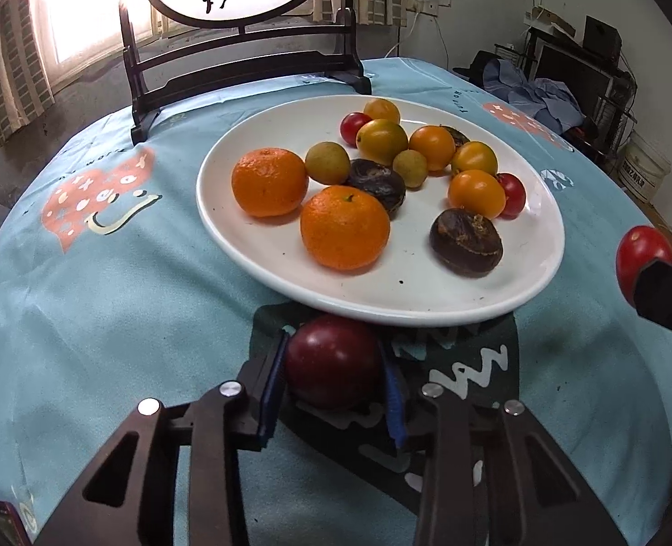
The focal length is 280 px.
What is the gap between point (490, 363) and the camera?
4.78 inches

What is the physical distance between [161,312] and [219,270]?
0.136ft

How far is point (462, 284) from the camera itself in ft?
0.447

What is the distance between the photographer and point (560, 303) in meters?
0.139

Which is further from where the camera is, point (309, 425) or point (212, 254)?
point (212, 254)

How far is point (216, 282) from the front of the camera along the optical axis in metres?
0.142

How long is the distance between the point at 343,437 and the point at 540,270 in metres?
0.117

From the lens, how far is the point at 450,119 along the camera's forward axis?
235 millimetres

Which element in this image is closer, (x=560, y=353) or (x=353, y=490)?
(x=353, y=490)

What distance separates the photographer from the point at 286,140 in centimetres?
22.2

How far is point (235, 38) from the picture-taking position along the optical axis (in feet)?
0.913

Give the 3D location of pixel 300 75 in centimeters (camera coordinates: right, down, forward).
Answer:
(-6.6, -38.0, 43.7)

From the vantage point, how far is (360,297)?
12.8 centimetres

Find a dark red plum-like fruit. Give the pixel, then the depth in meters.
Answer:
(333, 369), 0.092 meters

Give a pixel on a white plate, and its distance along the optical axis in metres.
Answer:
[421,296], 0.130 metres

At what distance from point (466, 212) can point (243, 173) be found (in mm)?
123

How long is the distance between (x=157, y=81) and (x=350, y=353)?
109.4 centimetres

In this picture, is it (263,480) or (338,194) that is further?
(338,194)

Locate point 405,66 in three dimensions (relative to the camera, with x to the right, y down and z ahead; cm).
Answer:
(16.0, -46.4, 48.9)
